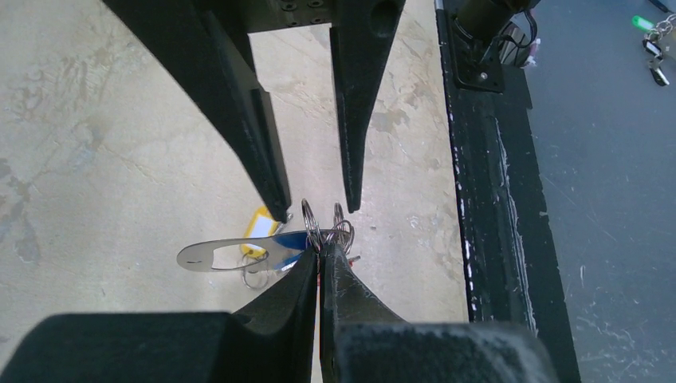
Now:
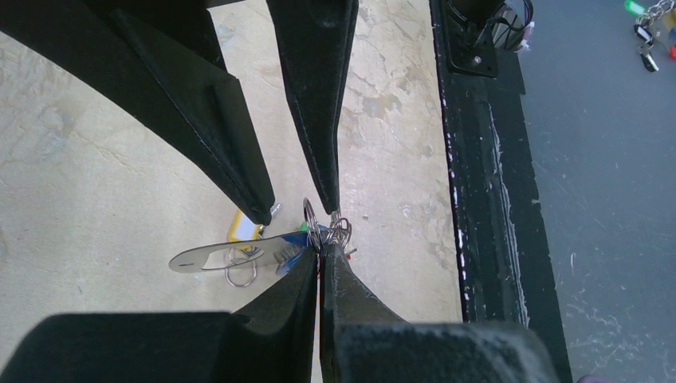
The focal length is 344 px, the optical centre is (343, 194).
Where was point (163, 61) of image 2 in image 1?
moved
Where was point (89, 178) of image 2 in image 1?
[114, 188]
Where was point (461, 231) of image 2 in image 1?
[468, 242]
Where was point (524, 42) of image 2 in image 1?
[530, 58]
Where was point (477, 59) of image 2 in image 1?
[484, 75]
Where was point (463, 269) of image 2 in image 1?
[470, 279]
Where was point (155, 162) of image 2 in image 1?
[174, 173]
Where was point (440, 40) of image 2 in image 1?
[447, 57]
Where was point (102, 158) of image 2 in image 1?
[126, 169]
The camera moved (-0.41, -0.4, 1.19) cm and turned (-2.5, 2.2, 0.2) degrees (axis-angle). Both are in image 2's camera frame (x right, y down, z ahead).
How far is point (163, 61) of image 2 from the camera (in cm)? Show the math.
Match in image 1: it moved, so can't triangulate
Depth ~ 7.7 cm
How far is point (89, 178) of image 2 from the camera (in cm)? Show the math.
Match in image 1: (114, 188)
Lens distortion: small
Corrected for the turn = (114, 188) rotated by (2.5, -2.2, -0.2) degrees = (94, 173)
Shift in x = 94 - 89 = 5 px, too small to triangulate
Depth ~ 26.3 cm
